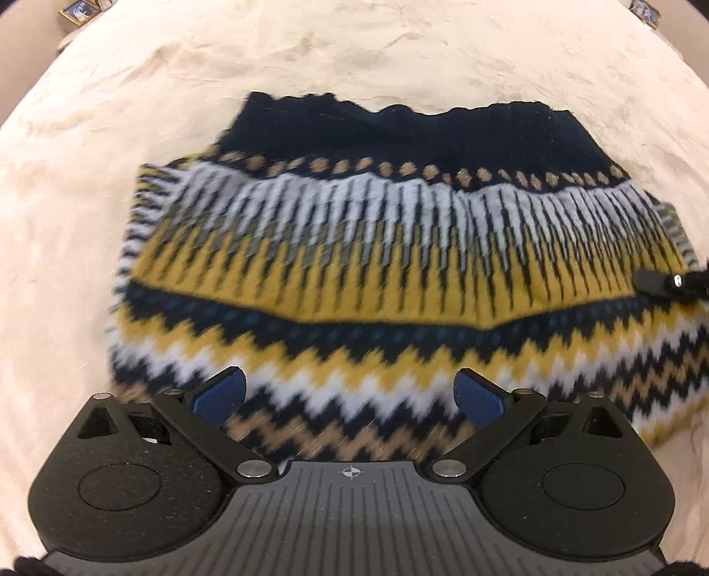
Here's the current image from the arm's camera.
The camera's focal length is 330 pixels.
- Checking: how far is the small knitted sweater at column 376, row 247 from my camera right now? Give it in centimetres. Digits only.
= 17
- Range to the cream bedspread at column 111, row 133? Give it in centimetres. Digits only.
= 22
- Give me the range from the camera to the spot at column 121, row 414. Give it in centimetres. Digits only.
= 7
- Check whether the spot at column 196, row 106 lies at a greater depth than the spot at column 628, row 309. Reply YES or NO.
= YES
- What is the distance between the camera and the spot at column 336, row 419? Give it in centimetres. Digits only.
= 13
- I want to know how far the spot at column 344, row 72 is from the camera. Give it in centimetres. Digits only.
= 22
